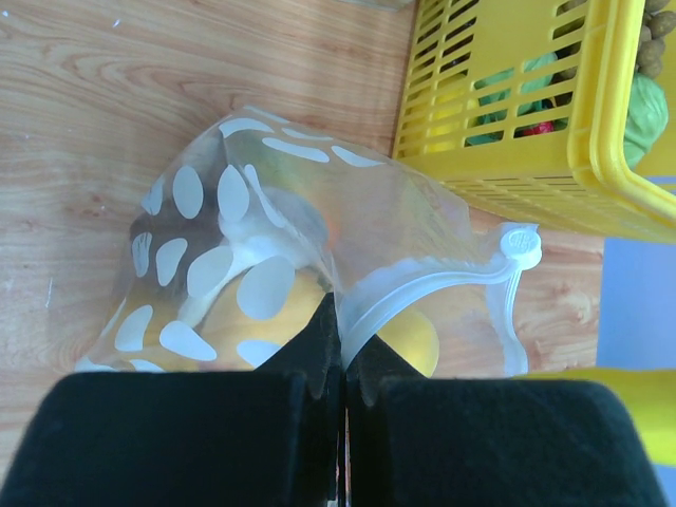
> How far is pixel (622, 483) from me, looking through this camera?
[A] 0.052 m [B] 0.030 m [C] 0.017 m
B
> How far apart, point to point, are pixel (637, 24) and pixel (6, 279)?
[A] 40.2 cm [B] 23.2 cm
A
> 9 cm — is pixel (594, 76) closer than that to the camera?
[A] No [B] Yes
A
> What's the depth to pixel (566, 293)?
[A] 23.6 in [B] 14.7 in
A
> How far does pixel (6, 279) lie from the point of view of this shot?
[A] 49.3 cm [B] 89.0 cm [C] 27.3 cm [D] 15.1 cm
C
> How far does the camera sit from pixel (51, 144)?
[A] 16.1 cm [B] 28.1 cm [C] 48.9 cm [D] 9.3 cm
B
